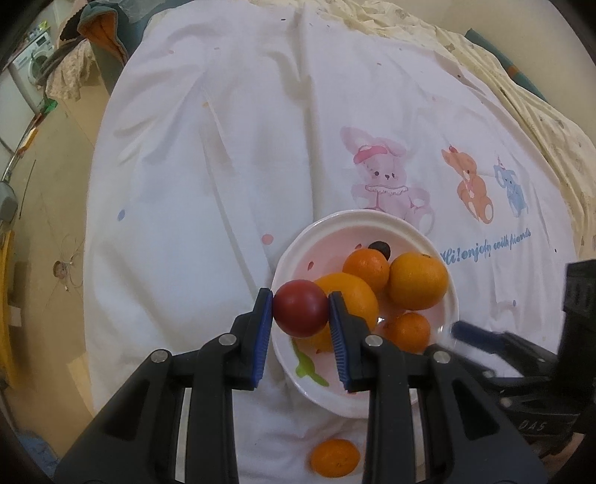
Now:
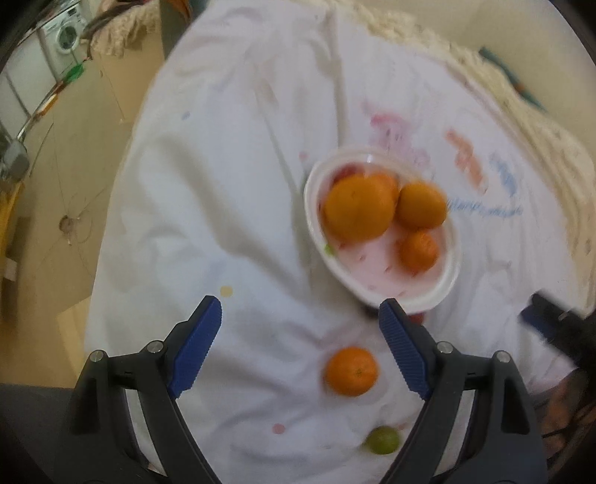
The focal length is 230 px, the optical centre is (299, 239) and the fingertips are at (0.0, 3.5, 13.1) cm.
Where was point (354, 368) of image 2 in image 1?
[336, 456]
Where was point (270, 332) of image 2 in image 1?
[251, 442]
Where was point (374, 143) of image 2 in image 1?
[359, 191]
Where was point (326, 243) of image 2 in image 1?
[298, 361]
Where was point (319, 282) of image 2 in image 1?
[295, 394]
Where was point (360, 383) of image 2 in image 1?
[342, 467]
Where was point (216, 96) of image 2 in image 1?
[156, 170]
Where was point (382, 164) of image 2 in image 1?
[370, 226]
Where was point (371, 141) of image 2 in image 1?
[355, 188]
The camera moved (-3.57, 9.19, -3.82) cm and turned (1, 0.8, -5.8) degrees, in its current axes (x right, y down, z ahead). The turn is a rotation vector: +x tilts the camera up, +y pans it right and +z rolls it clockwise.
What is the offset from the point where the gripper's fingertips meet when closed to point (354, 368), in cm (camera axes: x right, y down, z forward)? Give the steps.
Match in image 1: (336, 456)
Lens distortion: too large to triangulate
Estimated depth ≈ 15.8 cm
Right of the camera ≈ 4.3 cm
Down from the camera ≈ 10.2 cm
From the fingertips = (right, down, depth) - fingertips = (4.3, 10.2, 15.8) - (0.0, 3.5, 13.1) = (4.3, 6.7, 2.7) cm
Between the fingers? no
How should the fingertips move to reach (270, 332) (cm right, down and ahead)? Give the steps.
Match in image 1: (251, 442)
Lens distortion: too large to triangulate
Estimated depth ≈ 17.0 cm
Right of the camera ≈ -2.3 cm
Down from the camera ≈ 7.4 cm
From the fingertips = (right, down, depth) - fingertips = (-2.3, 7.4, 17.0) - (0.0, 3.5, 13.1) = (-2.3, 3.9, 3.9) cm
Between the fingers? no
